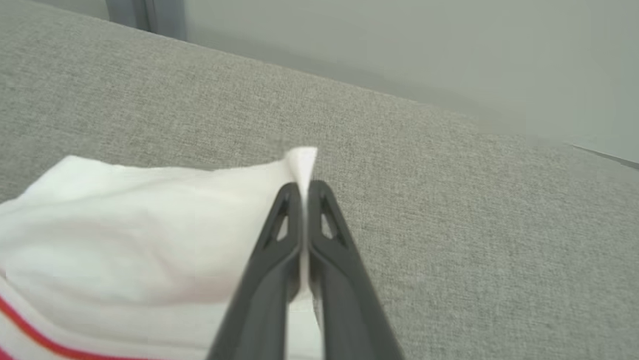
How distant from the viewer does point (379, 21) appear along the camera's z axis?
19.02 inches

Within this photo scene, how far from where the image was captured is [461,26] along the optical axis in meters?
0.486

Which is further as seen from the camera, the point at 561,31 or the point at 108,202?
the point at 561,31

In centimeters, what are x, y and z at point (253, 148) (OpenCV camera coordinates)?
(-3.4, -1.6, 18.8)

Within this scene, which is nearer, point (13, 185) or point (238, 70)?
point (13, 185)

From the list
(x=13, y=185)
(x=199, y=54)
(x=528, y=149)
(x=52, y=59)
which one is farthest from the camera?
(x=528, y=149)

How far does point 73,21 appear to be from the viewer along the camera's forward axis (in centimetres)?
19.7

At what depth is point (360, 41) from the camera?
20.30 inches

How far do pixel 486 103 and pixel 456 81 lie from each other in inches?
2.72

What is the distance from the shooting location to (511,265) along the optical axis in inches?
8.03

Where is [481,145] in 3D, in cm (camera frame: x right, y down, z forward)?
(10.5, -2.2, 24.5)

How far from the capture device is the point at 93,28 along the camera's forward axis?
19.9 centimetres

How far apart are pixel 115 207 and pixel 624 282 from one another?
0.923 feet

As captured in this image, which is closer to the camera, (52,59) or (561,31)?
(52,59)

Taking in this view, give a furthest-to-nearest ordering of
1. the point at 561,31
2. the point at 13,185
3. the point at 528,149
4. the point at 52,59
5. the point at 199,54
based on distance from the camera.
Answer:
the point at 561,31 > the point at 528,149 > the point at 199,54 > the point at 52,59 > the point at 13,185

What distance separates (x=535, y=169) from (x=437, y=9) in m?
0.300

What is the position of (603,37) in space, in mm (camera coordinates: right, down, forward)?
(363, -183, 478)

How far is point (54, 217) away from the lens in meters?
0.136

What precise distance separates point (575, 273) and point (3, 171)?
0.964 ft

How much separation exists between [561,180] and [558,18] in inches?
12.57

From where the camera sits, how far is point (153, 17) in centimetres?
48.8

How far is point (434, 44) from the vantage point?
1.688ft

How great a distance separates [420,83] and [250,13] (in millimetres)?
281
